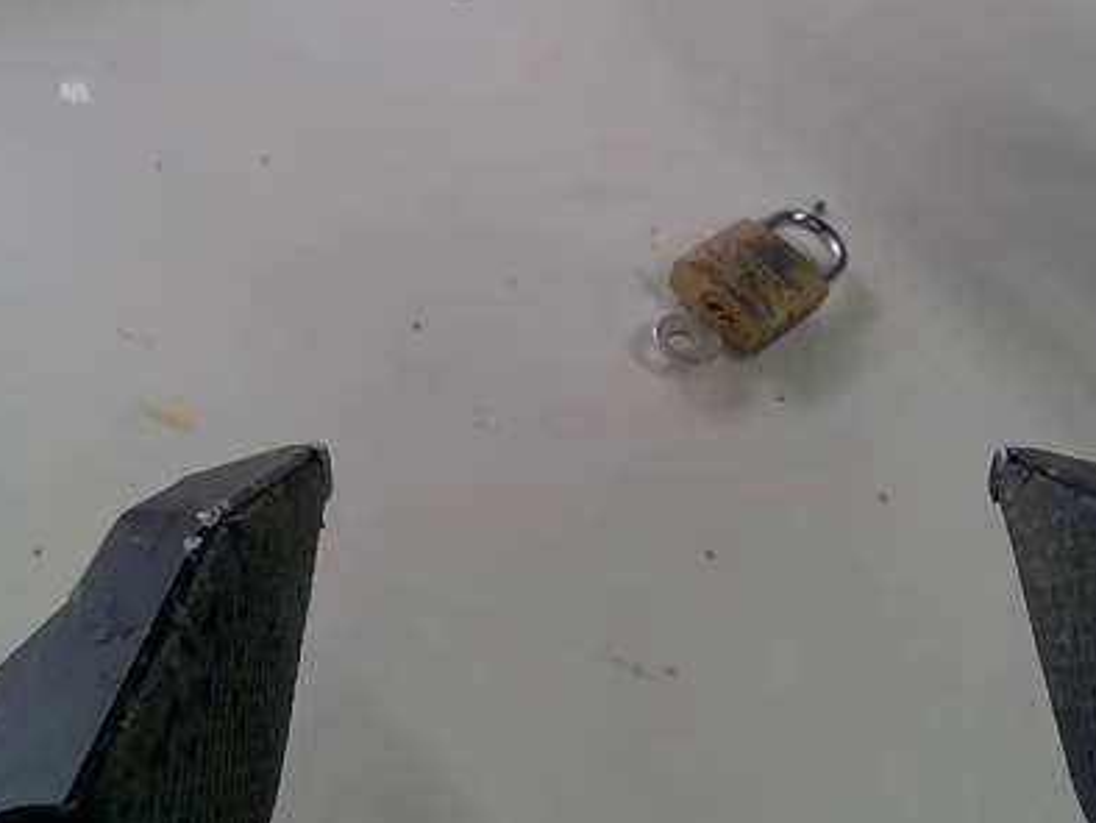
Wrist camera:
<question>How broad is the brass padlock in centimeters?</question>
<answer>2.3</answer>
